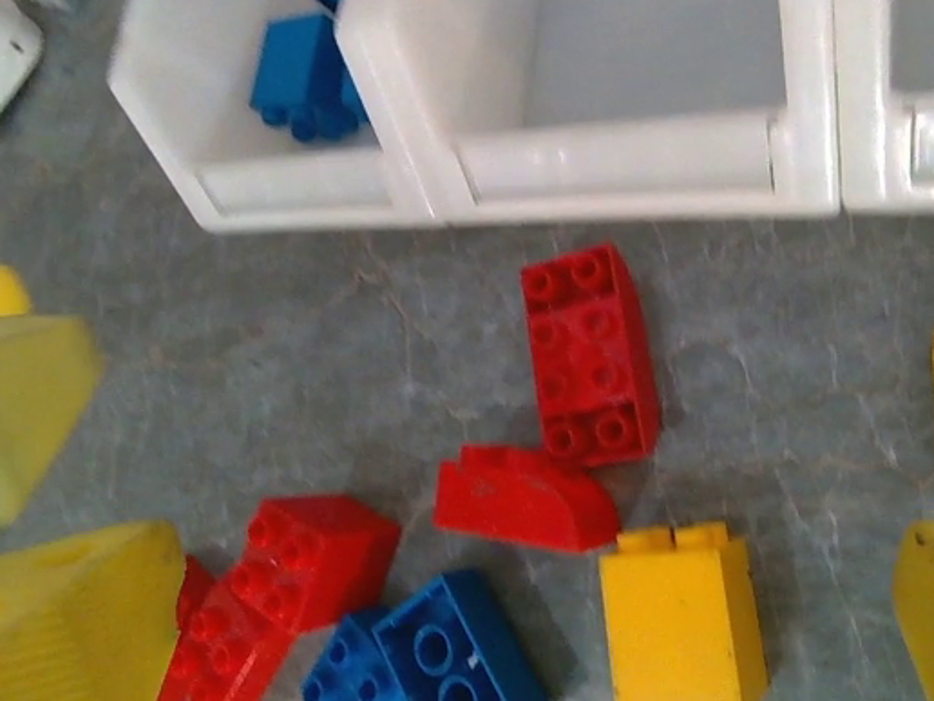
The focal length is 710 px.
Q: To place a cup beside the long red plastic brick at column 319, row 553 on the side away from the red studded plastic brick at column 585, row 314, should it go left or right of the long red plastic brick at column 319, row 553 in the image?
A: left
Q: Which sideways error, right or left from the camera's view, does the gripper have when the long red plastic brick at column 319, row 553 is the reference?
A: right
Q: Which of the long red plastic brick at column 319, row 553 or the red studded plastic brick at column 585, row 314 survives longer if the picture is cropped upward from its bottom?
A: the red studded plastic brick
